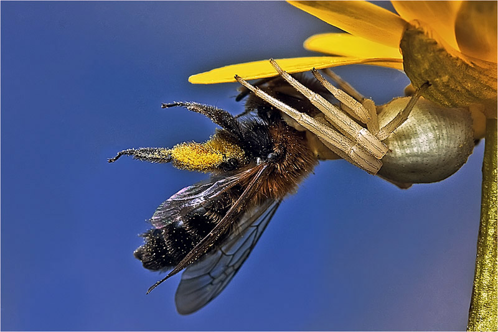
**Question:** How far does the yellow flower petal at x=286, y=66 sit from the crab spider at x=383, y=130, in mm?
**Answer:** approx. 5 mm

